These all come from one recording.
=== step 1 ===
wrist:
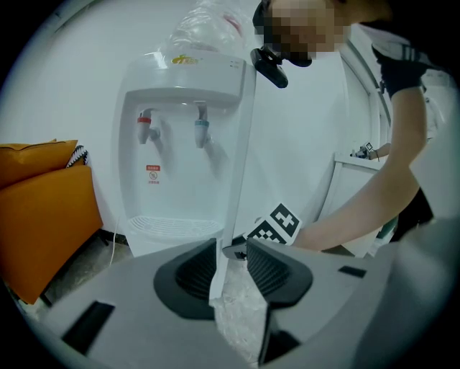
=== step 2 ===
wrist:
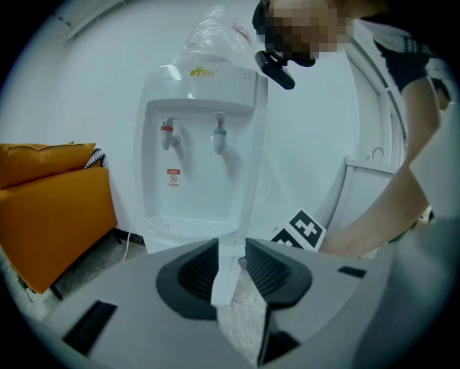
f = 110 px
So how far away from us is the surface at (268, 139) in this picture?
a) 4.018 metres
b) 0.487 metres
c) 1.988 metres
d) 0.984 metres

b

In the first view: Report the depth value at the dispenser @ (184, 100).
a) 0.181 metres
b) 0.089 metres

a

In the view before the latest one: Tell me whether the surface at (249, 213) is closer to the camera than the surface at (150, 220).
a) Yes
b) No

b

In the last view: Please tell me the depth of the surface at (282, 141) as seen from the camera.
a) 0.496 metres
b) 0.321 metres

a

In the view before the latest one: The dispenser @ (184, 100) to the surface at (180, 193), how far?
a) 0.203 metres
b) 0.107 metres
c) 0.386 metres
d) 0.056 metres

a

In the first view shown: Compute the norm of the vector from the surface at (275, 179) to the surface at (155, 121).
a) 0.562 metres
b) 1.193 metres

a

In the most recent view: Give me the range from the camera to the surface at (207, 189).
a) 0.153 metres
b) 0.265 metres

b

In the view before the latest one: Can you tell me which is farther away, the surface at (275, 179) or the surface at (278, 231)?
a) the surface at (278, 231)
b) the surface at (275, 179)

b

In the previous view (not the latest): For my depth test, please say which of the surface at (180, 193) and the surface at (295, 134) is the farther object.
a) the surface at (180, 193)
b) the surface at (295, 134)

b

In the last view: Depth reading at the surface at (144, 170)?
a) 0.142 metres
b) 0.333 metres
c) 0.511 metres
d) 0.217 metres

d

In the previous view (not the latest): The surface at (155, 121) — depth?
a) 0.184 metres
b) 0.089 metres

a

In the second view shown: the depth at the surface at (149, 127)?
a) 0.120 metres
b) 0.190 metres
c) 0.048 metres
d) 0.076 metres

b

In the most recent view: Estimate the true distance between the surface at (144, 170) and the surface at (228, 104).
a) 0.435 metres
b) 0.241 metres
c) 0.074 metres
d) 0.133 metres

b

